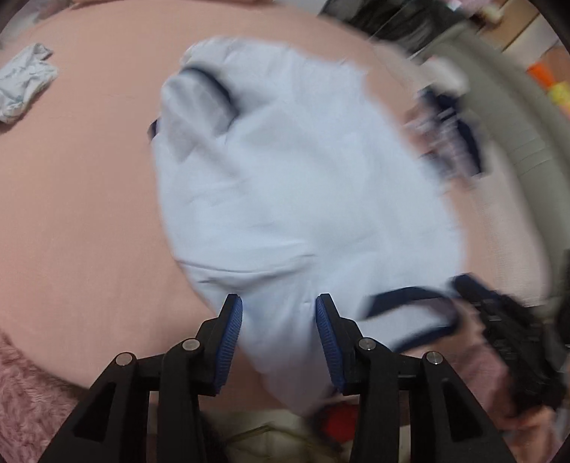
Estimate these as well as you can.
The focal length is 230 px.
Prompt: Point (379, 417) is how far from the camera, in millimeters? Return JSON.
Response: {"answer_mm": 42}

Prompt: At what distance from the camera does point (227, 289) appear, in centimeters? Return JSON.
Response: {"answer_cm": 13.0}

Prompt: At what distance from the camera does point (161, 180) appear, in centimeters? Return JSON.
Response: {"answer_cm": 14.6}

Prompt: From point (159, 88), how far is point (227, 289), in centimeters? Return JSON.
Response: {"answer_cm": 21.2}

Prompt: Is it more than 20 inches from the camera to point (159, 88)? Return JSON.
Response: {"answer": false}

